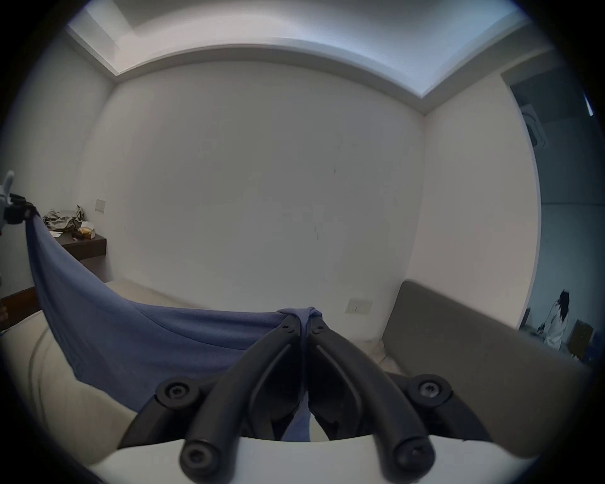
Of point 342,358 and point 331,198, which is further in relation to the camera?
point 331,198

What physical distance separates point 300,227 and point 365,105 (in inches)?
39.62

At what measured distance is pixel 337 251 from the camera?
103.9cm

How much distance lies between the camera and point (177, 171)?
90.9cm

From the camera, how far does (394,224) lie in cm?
105.8

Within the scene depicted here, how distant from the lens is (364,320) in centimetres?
109.6

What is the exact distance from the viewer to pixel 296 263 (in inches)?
40.33

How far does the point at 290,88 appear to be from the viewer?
927 millimetres

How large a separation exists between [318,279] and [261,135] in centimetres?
93.2

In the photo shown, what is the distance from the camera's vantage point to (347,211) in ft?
3.364

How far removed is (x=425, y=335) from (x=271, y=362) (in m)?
1.017

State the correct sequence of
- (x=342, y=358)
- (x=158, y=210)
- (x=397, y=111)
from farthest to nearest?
(x=397, y=111) → (x=158, y=210) → (x=342, y=358)

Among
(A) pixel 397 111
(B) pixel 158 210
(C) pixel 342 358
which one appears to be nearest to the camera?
(C) pixel 342 358

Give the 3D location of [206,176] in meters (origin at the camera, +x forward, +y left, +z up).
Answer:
(0.935, 0.574, 0.396)

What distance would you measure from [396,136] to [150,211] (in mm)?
1776

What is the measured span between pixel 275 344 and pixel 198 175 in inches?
45.21

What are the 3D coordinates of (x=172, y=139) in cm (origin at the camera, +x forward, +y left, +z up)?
(88.0, 88.7, 70.2)

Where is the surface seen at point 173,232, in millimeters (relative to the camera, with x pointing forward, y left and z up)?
(940, 810, 64)

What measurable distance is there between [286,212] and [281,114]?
645 mm

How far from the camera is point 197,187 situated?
93.4cm

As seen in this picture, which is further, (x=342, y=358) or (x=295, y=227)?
(x=295, y=227)

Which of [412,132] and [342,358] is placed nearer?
[342,358]

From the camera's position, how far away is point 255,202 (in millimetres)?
977
